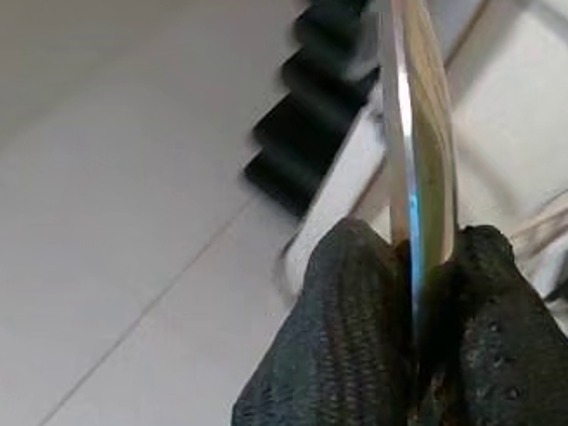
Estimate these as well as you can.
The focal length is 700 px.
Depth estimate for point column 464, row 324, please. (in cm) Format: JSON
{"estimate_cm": 7.3}
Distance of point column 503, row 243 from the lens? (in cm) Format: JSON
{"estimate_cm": 8.4}
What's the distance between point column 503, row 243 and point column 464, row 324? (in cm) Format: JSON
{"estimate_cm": 1.6}
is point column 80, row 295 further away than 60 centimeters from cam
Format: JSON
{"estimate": true}
